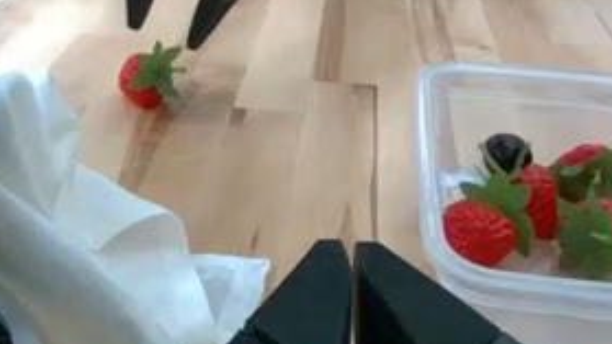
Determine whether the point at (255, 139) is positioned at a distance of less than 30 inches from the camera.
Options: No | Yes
Yes
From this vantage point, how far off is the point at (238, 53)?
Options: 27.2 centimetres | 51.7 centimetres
51.7 centimetres
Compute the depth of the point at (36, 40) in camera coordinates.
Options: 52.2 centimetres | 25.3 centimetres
52.2 centimetres
